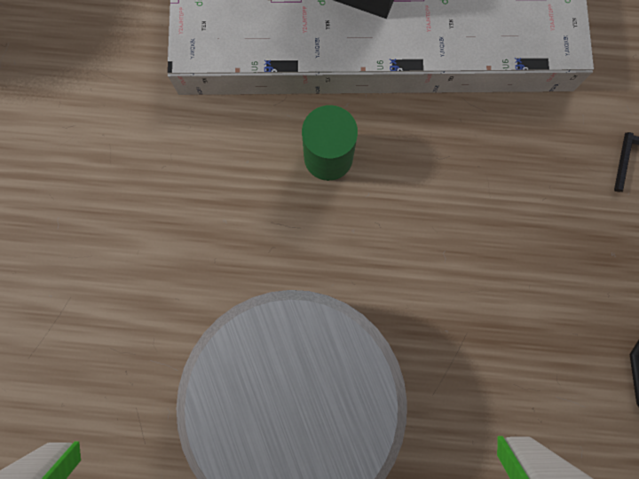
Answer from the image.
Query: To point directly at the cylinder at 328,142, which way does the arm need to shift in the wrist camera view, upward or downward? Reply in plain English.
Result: Needs to go up.
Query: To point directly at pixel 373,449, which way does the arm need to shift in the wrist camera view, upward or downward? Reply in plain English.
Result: Needs to go down.
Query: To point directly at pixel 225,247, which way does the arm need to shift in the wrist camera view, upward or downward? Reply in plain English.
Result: Needs to go up.
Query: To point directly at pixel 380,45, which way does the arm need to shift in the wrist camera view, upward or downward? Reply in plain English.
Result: Needs to go up.
